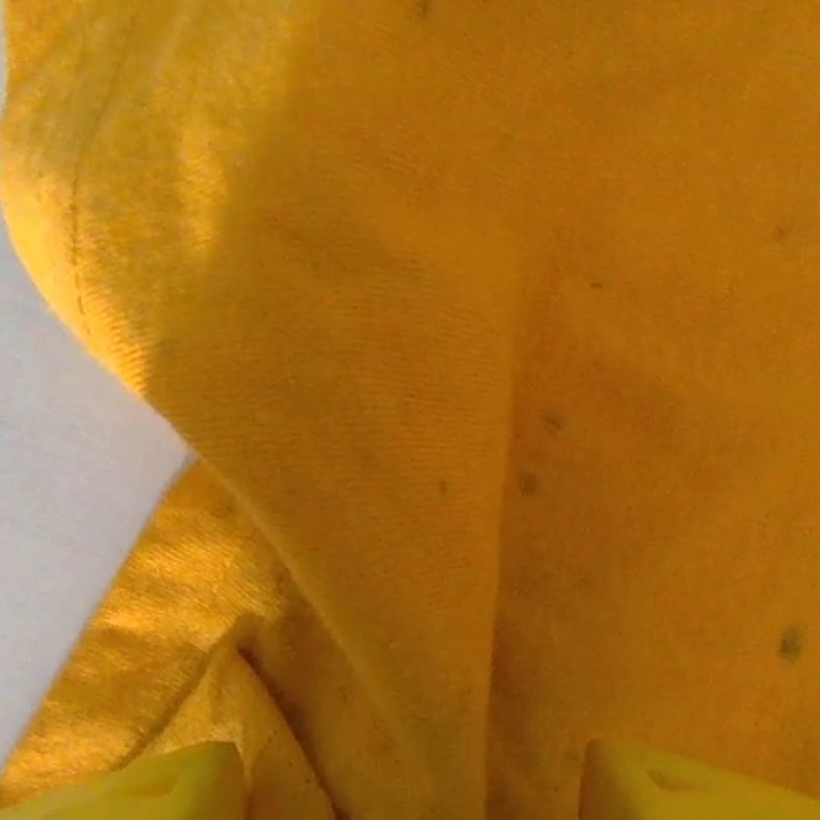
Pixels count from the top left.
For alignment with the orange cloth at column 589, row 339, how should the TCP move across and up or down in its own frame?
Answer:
Just 2.1 centimeters right and 4.7 centimeters up.
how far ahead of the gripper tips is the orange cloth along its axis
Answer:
About 2.3 centimeters along the axis.
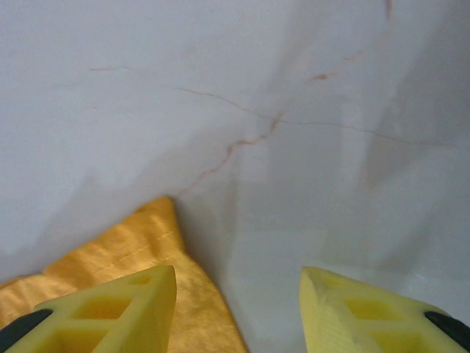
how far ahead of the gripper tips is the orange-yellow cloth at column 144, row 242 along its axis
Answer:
About 2.1 centimeters along the axis.
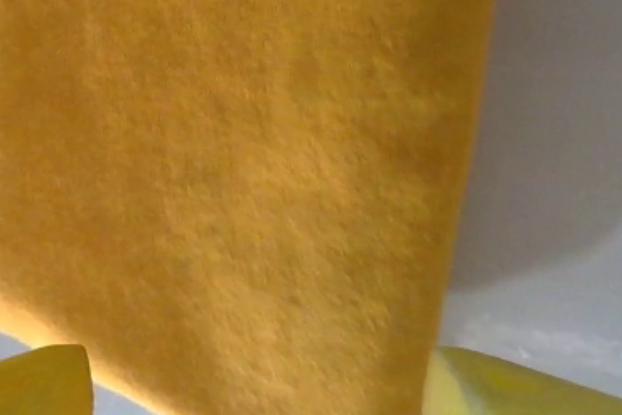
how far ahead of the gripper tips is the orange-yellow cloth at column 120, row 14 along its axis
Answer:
About 6.2 centimeters along the axis.
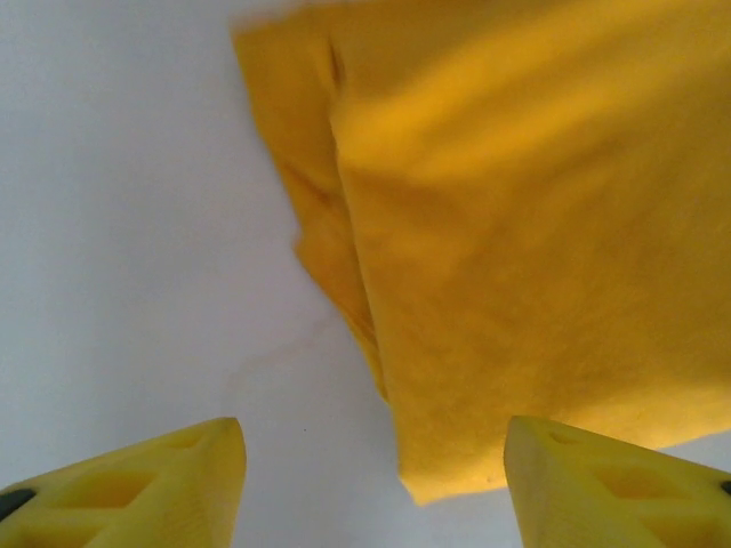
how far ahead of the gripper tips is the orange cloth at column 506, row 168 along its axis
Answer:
About 12.3 centimeters along the axis.
